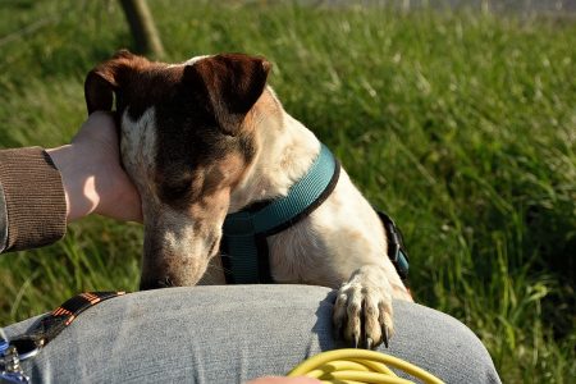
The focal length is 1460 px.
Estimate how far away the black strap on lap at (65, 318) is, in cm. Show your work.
Endpoints: (20, 359), (123, 291)
True size ≈ 7.0 cm
Size in the image = √((123 − 20)² + (359 − 291)²) = 123 px
Depth = focal length × true size ÷ size in the image = 1460 × 7.0 ÷ 123 = 83.1 cm
